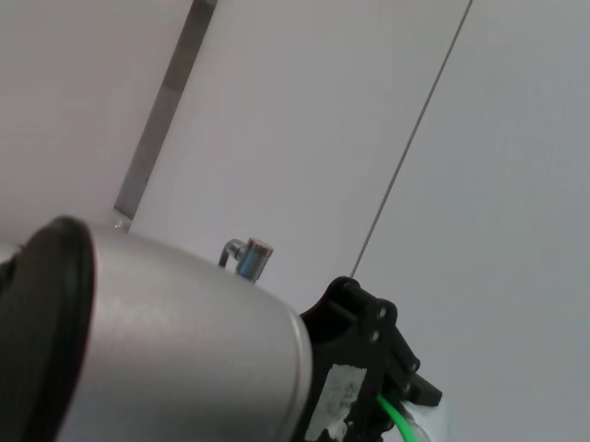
The spot at <61, 33> — depth? No need to be exact. Tell me briefly. Answer: Roughly 74 centimeters.
Let me know the depth of the spot at <497, 148>. No need to be exact. Tell me briefly. Answer: 49 centimeters, roughly.
Estimate the distance between the camera and the spot at <76, 162>. No need to be exact. Tell me briefly. Answer: Approximately 81 centimeters.
Would you say the spot at <475, 48> is behind the spot at <269, 26>, depth-wise, from the camera's view? Answer: no
Roughly how far is the spot at <497, 148> from the spot at <76, 162> in the actual scene? No need to be exact. Tell me briefly. Answer: Roughly 59 centimeters in a straight line.
Depth estimate for the spot at <427, 229>, please. No need to be exact. Answer in a sentence. Answer: The spot at <427, 229> sits about 52 centimeters away.
Could you estimate how far the spot at <459, 54> is from the camera? No need to be exact. Tell me briefly. Answer: Depth: 53 centimeters.
